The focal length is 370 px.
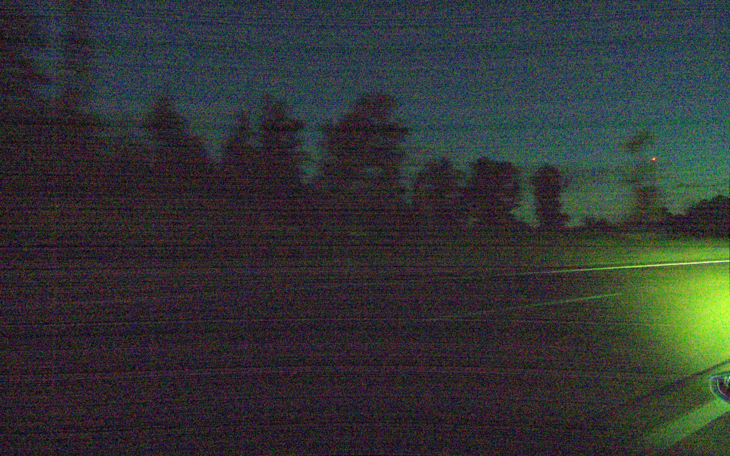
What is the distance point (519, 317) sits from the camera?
20.6 feet

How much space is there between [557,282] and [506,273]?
2079mm

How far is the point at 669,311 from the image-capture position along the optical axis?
7.22 meters

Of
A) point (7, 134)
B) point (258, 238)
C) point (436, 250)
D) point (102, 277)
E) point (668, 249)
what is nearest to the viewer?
point (102, 277)

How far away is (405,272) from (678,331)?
6971mm

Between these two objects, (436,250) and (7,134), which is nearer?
(436,250)

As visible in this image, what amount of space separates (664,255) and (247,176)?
43.1 metres

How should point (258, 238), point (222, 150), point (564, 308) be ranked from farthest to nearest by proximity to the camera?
point (222, 150) → point (258, 238) → point (564, 308)

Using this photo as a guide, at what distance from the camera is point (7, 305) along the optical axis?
6.31 meters

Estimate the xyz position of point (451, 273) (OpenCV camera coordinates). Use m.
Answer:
(2.74, 1.33, 12.21)

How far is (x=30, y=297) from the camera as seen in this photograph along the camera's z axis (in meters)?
7.00

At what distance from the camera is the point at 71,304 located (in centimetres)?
658

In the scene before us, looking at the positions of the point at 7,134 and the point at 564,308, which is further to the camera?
the point at 7,134

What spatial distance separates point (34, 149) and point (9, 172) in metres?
4.28

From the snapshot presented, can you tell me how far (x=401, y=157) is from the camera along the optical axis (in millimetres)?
62158

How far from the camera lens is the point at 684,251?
72.6 feet

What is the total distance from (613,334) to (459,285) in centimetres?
437

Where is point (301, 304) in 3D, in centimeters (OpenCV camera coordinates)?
(-124, 132, 703)

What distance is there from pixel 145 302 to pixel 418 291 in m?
5.57

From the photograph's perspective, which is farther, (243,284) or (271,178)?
(271,178)

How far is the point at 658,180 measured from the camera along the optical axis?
22.1m

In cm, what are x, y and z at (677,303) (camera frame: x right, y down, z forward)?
(660, 148, 798)

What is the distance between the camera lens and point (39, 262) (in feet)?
24.2
